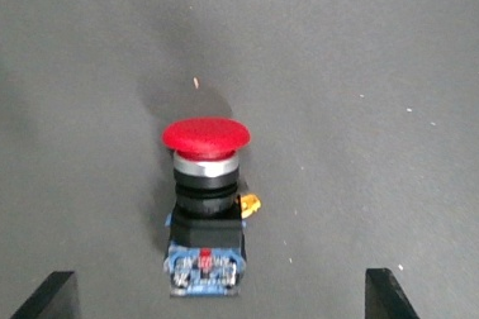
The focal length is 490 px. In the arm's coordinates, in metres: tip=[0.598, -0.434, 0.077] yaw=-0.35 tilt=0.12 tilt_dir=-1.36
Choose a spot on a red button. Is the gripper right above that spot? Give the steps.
Red button: at (205, 210)
Where the gripper would land: (223, 235)
Offset right in the image ≈ -0.007 m
Offset up in the image ≈ 0.011 m
Image right, in the arm's axes = (cos(yaw), sin(yaw)) = (cos(-0.35), sin(-0.35)) = (0.939, -0.343)
Image up, in the arm's axes = (-sin(yaw), cos(yaw)) = (0.343, 0.939)
Move = offset right × image right + offset up × image up = -0.007 × (0.939, -0.343) + 0.011 × (0.343, 0.939) = (-0.003, 0.013) m
Target = tip + move = (0.598, -0.434) + (-0.003, 0.013) = (0.595, -0.421) m
Distance to move = √((-0.003)² + 0.013²) = 0.013 m
Lined up (within 0.02 m)? 0.013 < 0.02, so yes
